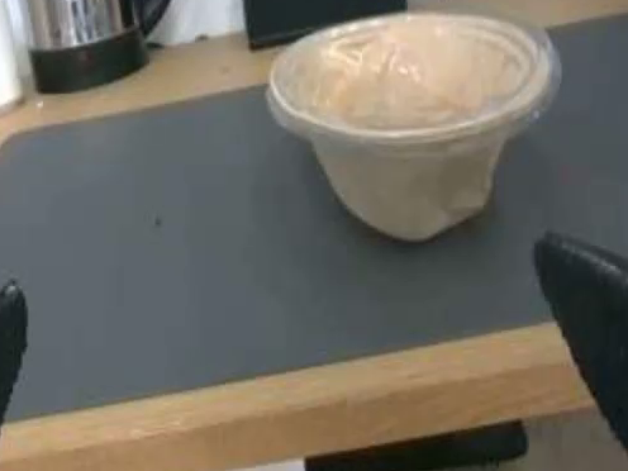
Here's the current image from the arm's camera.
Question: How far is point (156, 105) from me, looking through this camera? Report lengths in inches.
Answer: Roughly 23.5 inches.

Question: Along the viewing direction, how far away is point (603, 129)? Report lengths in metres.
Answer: The camera is 0.420 metres from point (603, 129).

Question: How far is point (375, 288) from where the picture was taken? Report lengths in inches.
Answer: It's about 11.7 inches away.

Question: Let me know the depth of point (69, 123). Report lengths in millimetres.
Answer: It's about 583 millimetres away.

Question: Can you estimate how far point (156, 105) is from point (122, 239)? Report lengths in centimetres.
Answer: About 25.7 centimetres.

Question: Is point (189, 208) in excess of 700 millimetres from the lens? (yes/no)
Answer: No.

